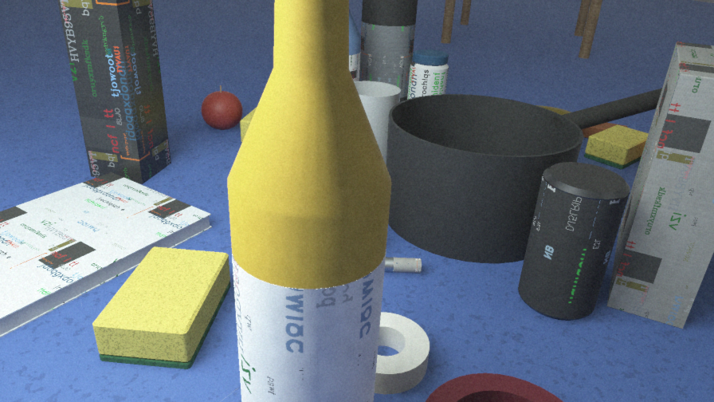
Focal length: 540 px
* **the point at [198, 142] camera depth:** 31.1 inches
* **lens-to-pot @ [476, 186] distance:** 19.7 inches
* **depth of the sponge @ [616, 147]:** 30.3 inches
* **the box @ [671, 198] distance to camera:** 16.7 inches
